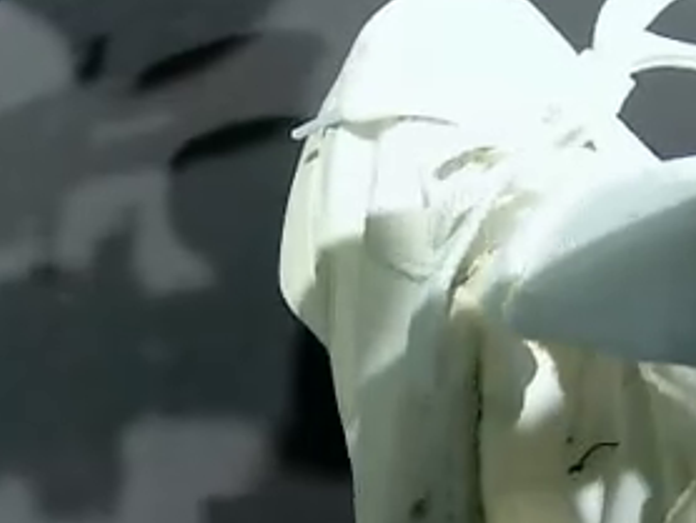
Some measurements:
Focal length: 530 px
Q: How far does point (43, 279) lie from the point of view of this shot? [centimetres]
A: 21.7 cm
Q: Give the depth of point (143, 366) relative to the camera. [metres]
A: 0.195 m
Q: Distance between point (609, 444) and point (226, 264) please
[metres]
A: 0.152 m
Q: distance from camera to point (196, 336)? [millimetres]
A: 196 mm
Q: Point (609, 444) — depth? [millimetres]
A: 144 mm
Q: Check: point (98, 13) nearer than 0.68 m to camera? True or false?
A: true
